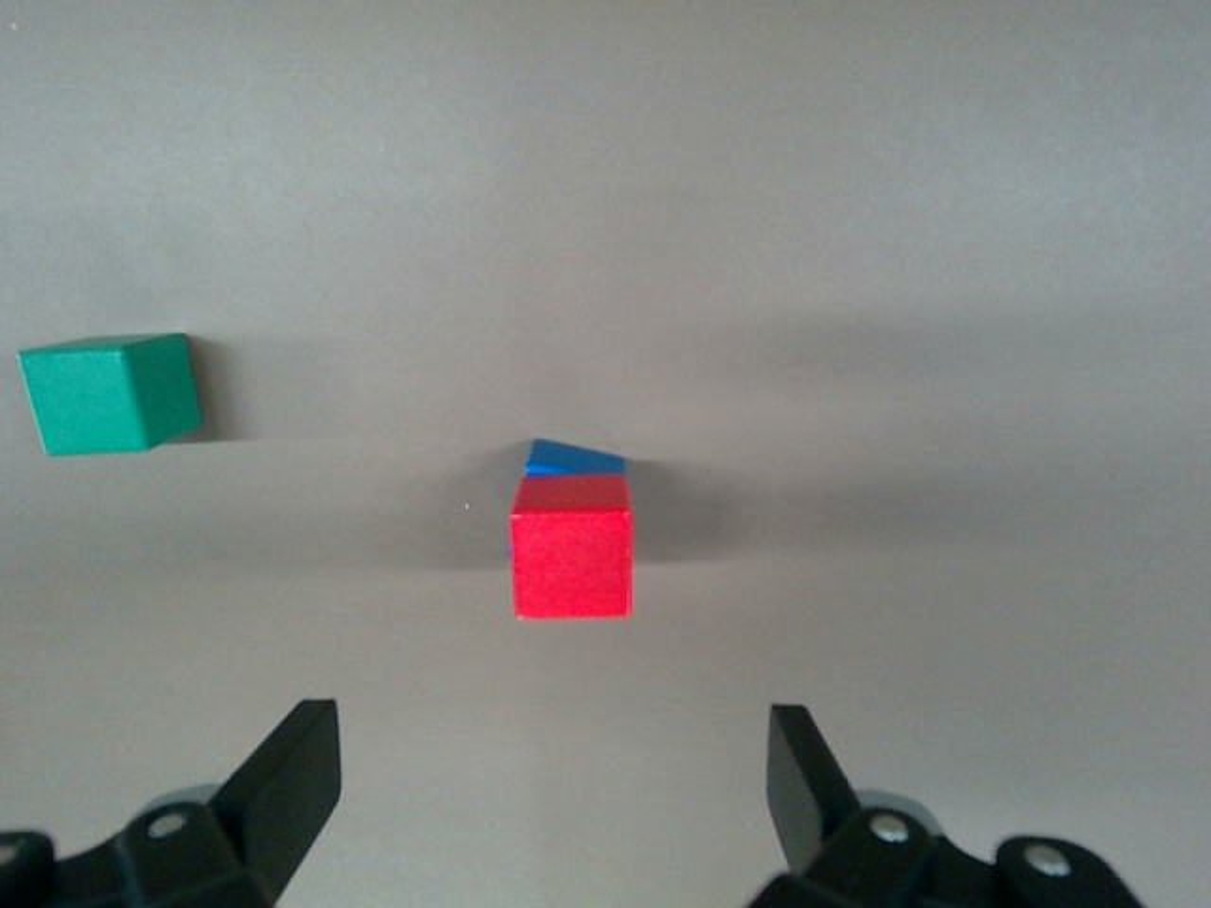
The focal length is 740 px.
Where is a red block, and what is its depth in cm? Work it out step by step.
Pixel: (570, 545)
Opposite edges: (511, 546), (631, 546)
Size in the image = 631 - 511 = 120 px
Actual size ≈ 4.9 cm
Depth = focal length * actual size / size in the image = 740 * 4.9 / 120 = 30.2 cm
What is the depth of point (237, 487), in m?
0.389
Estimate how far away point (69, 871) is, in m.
0.104
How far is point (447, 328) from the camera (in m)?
0.367
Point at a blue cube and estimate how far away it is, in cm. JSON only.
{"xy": [570, 454], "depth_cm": 37.3}
